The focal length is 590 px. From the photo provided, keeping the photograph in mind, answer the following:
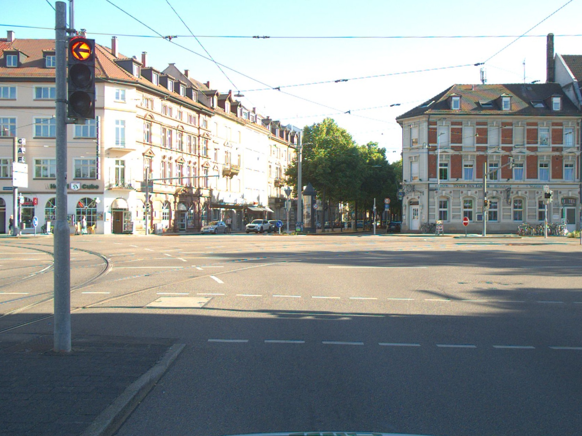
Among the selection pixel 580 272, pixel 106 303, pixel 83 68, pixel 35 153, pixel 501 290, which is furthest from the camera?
pixel 35 153

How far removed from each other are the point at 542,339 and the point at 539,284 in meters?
6.23

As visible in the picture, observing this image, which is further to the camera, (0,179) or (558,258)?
(0,179)

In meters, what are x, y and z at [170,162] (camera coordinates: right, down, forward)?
(-13.57, -6.03, 66.68)

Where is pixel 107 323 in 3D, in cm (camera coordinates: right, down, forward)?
(-239, 131, 771)

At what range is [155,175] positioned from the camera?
63.1 meters

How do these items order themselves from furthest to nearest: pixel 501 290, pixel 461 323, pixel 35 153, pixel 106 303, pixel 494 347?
pixel 35 153
pixel 501 290
pixel 106 303
pixel 461 323
pixel 494 347

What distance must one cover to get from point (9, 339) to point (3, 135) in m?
57.3

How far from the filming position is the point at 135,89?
59.2 metres

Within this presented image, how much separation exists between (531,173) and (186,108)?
129 feet

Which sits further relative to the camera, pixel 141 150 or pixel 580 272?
pixel 141 150

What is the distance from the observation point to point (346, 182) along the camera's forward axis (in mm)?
69509

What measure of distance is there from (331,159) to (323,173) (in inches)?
84.0

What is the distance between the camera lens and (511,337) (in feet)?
24.6

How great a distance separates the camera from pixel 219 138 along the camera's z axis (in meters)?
79.1

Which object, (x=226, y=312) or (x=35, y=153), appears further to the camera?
(x=35, y=153)

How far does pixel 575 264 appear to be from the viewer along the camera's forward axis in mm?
18148

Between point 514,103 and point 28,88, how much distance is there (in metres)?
48.1

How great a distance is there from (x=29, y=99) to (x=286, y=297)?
180 ft

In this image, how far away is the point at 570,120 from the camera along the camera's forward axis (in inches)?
2266

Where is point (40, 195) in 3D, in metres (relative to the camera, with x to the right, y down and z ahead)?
(-24.35, -2.07, 57.59)

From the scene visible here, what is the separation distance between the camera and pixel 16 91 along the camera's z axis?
5746 centimetres

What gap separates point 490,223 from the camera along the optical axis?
5737cm
